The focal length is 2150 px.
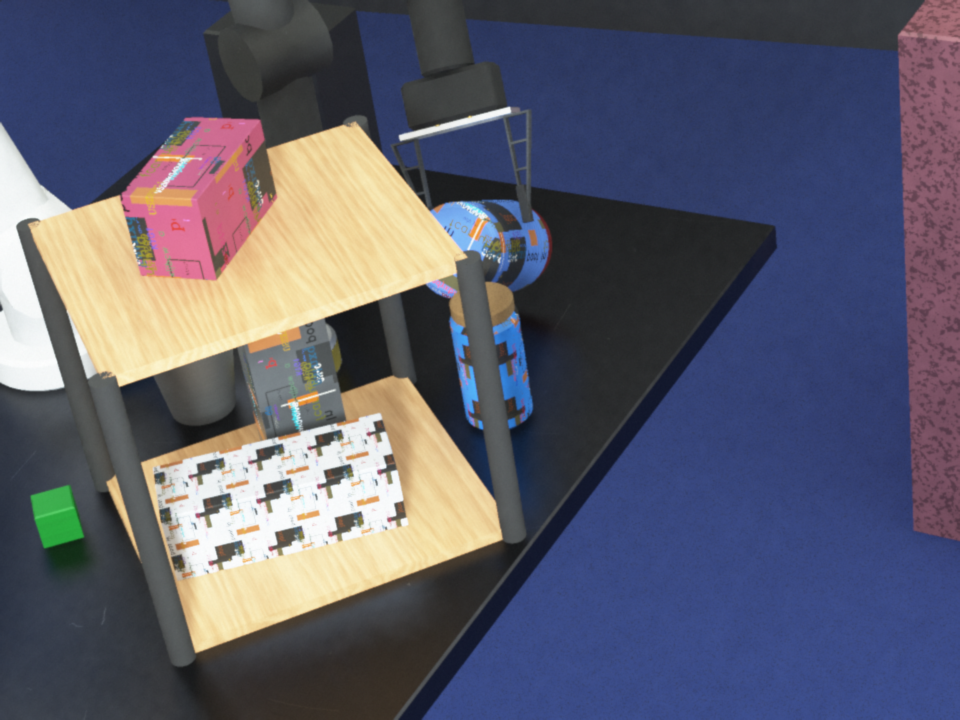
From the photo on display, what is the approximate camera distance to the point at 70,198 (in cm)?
438.3

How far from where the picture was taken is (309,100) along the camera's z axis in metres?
2.22

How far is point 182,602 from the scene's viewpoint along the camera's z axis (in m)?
1.78

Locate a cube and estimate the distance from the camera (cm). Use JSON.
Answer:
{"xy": [57, 516], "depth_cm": 186.5}

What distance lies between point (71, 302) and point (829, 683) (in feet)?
5.16

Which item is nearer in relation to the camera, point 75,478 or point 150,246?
point 150,246

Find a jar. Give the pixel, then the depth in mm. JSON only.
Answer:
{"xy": [497, 242], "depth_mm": 1950}

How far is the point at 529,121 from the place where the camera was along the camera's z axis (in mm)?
1996

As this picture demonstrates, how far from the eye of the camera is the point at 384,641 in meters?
1.72

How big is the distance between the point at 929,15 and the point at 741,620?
2.944ft

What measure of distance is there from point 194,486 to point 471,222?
1.191ft

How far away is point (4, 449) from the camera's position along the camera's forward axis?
2.01 meters

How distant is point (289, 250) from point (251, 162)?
0.264 ft

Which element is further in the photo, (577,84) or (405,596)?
(577,84)

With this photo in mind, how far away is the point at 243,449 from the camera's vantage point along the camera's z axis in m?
1.83

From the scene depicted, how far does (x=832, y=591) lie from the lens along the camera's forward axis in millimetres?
3096

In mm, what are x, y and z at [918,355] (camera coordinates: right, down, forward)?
(608, -6, 2987)

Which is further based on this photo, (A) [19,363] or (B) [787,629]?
(B) [787,629]

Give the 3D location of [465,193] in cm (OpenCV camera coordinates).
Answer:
(-1.5, -17.7, 228.6)
